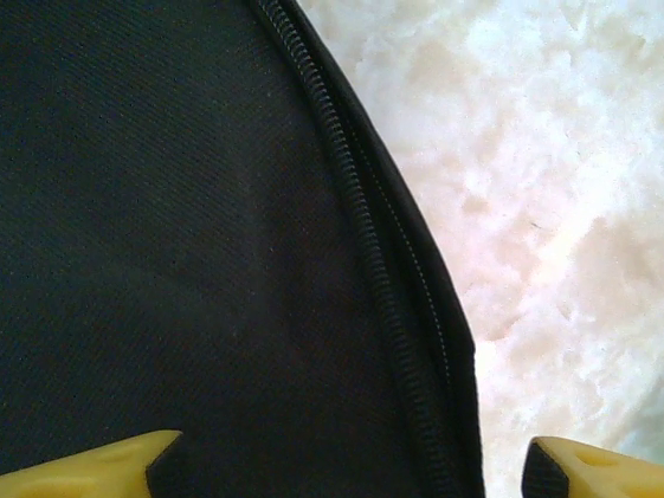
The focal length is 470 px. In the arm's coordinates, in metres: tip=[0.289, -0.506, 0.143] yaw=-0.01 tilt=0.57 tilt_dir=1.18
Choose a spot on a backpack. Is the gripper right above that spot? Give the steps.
Backpack: at (216, 265)
Going straight down, the gripper lands at: (300, 388)
Offset right in the picture ≈ -0.034 m
Offset up in the picture ≈ 0.050 m
Picture right, in the arm's axes = (cos(yaw), sin(yaw)) = (cos(-0.01), sin(-0.01)) = (1.000, -0.010)
Picture up, in the arm's axes = (-sin(yaw), cos(yaw)) = (0.010, 1.000)
Move = offset right × picture right + offset up × picture up = -0.034 × (1.000, -0.010) + 0.050 × (0.010, 1.000) = (-0.034, 0.050) m
Goal = tip + move = (0.289, -0.506) + (-0.034, 0.050) = (0.255, -0.456) m
Distance to move = √((-0.034)² + 0.050²) = 0.060 m
Lined up (within 0.02 m)? 0.060 ≥ 0.02, so no
